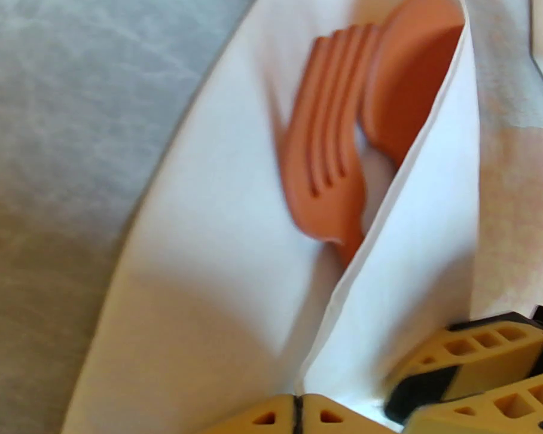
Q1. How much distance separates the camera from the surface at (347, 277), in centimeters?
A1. It's 9.1 centimeters away.

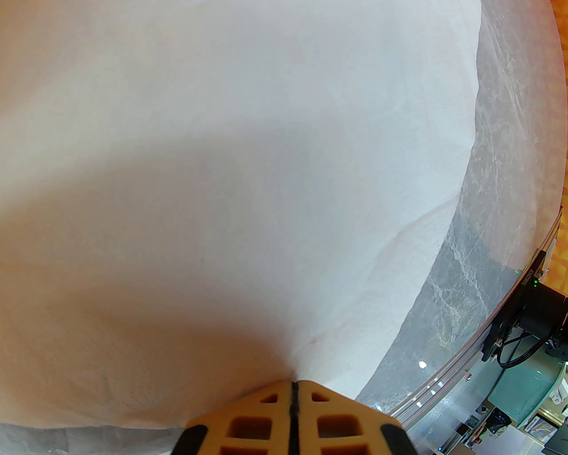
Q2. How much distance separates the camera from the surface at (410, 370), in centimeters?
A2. It's 14.1 centimeters away.

